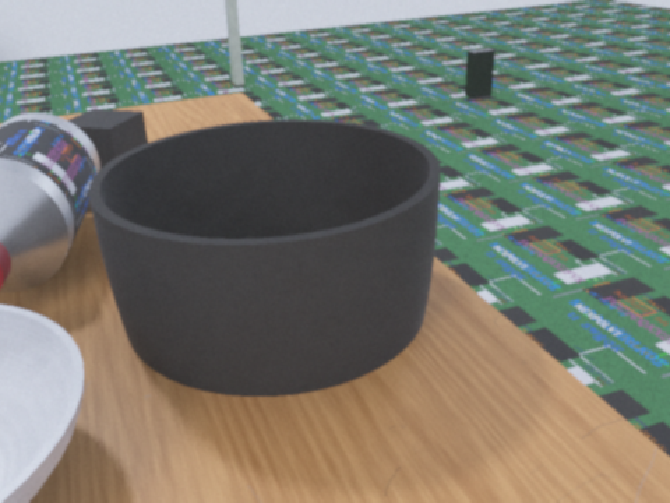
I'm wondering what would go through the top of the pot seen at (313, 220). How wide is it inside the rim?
15 centimeters.

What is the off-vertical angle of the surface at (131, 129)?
0°.

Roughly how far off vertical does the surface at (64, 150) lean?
41°.

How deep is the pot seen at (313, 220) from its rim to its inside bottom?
7 centimeters.

